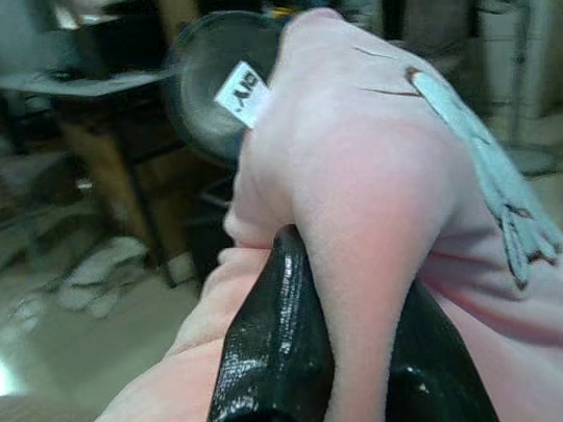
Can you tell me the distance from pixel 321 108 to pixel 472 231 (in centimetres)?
4.6

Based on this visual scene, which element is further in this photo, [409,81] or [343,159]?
[409,81]

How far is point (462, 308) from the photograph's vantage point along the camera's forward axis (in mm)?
106

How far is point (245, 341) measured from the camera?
6.0 cm

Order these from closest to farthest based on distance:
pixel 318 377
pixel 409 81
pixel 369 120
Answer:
1. pixel 318 377
2. pixel 369 120
3. pixel 409 81

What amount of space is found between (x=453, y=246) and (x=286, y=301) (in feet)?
0.160

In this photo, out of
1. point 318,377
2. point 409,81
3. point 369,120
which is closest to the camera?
point 318,377

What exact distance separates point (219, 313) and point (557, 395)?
0.086 m

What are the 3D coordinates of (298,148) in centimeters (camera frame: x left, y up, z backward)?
(-0.4, 1.4, -9.2)

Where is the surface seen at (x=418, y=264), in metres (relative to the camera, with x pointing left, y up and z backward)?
(-0.021, -0.008, -0.065)

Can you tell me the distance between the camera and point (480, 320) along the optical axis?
10.5 cm

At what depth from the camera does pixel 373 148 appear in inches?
2.92

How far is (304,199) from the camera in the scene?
74 mm

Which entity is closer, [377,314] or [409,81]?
[377,314]

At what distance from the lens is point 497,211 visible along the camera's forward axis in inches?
4.31

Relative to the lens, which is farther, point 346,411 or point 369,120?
point 369,120

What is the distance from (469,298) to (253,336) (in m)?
0.067

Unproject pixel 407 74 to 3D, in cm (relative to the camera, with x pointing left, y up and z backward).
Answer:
(-3.8, 4.1, -12.5)

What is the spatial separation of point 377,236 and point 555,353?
75 millimetres

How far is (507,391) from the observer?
0.321 feet

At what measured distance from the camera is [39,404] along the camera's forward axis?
64.8 centimetres

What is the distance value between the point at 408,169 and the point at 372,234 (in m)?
0.014

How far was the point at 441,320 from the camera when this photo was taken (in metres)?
0.061
